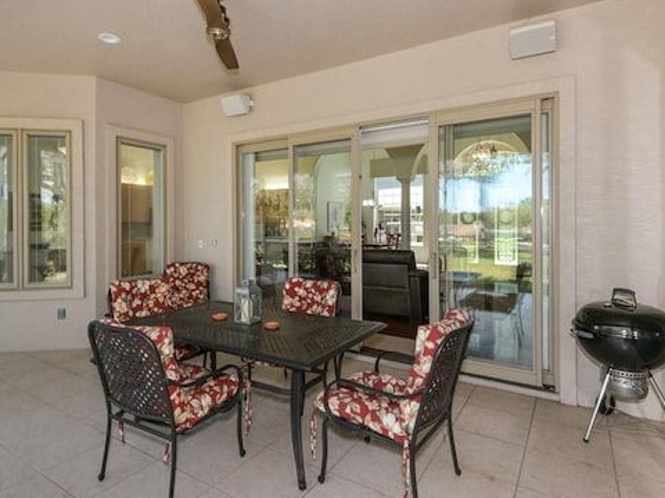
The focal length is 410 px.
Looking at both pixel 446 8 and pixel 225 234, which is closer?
pixel 446 8

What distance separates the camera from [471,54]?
11.6ft

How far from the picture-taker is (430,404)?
1.97 metres

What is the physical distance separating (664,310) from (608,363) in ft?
2.31

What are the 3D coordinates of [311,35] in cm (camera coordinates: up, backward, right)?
(184, -350, -19)

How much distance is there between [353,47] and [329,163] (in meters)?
1.16

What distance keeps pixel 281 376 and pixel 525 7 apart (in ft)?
11.6

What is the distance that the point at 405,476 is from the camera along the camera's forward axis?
1944 millimetres

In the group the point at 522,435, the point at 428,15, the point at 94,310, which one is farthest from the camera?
the point at 94,310

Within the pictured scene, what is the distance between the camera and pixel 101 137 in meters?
4.46

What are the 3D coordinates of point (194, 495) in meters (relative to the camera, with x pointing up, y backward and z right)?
(-1.24, -2.03, -0.70)

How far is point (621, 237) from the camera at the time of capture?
307 centimetres

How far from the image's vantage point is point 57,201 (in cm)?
442

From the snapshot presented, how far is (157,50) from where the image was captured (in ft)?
12.2

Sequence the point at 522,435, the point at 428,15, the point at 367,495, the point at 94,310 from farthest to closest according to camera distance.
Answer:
1. the point at 94,310
2. the point at 428,15
3. the point at 522,435
4. the point at 367,495

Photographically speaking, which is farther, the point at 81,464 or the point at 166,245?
the point at 166,245

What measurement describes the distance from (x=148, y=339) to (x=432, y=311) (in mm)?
2632

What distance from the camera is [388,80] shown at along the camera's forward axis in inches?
154

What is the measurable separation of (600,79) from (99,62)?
14.6 feet

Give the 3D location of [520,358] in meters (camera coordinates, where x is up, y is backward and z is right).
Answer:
(-0.92, -3.53, 1.55)

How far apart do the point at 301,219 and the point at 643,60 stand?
3.14 m

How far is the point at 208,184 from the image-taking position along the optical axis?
5.17 meters

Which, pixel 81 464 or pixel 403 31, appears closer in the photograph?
pixel 81 464
